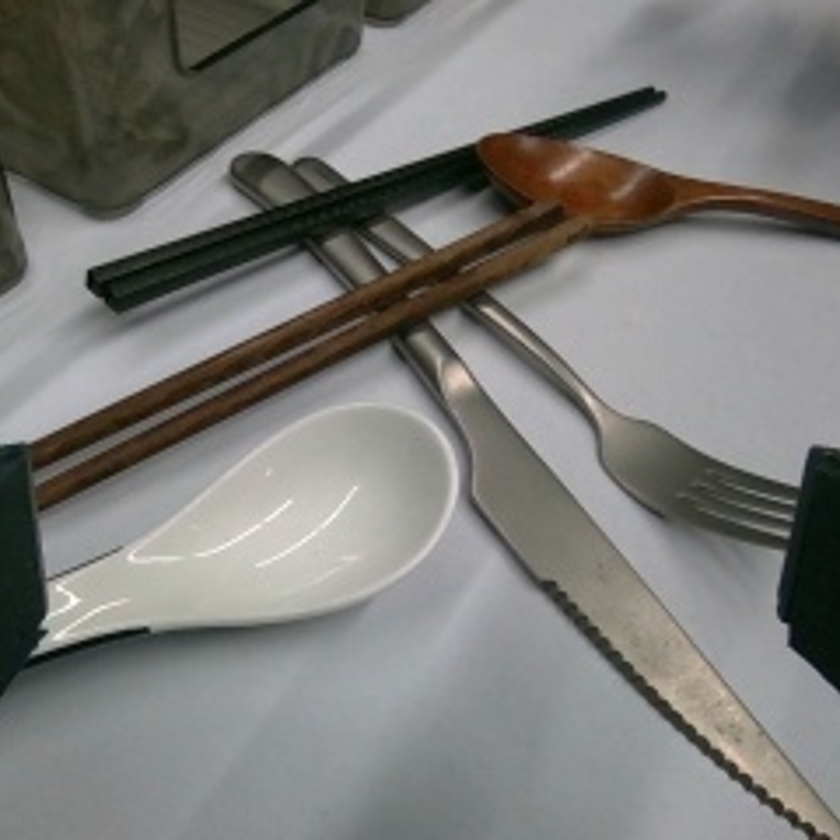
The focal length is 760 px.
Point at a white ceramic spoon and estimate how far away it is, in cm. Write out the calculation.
Location: (302, 533)
Edge pixels: (204, 494), (284, 617)
Size in the image = √((284 − 204)² + (617 − 494)²) = 147 px
Physical size ≈ 3.0 cm
Depth = focal length × physical size ÷ size in the image = 760 × 3.0 ÷ 147 = 15.5 cm
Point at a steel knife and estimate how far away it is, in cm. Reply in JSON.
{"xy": [547, 530], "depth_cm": 16.8}
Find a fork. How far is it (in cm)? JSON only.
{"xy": [684, 484], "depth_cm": 17.8}
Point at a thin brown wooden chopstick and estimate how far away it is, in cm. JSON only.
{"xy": [365, 320], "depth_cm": 19.9}
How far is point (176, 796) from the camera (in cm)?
13.2
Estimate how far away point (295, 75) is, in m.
0.272
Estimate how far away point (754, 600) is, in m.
0.164
